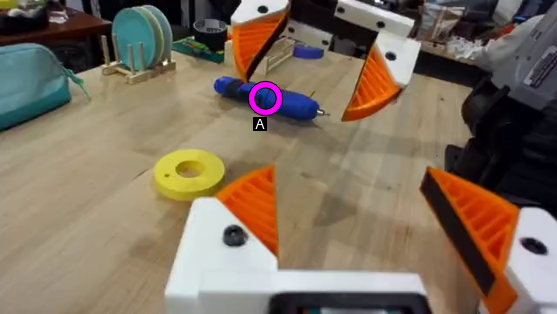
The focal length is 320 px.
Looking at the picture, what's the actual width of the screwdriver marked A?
approximately 47 mm
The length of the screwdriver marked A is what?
approximately 221 mm
